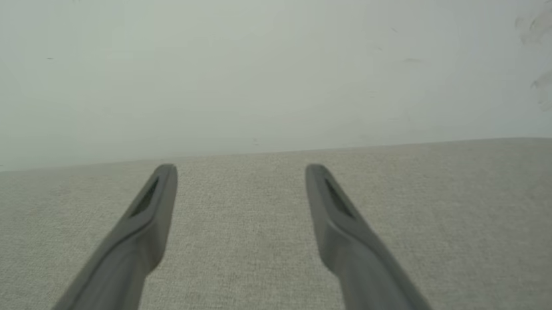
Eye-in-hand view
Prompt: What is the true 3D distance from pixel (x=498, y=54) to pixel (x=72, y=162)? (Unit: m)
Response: 0.842 m.

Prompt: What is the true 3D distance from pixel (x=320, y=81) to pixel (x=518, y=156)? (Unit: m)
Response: 0.297 m.

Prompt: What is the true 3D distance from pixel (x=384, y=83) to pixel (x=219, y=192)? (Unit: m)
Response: 0.354 m.

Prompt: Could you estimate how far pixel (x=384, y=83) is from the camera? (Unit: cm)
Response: 56.6 cm.

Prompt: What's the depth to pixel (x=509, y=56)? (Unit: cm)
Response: 53.4 cm.

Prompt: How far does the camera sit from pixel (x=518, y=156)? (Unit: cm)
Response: 39.0 cm.

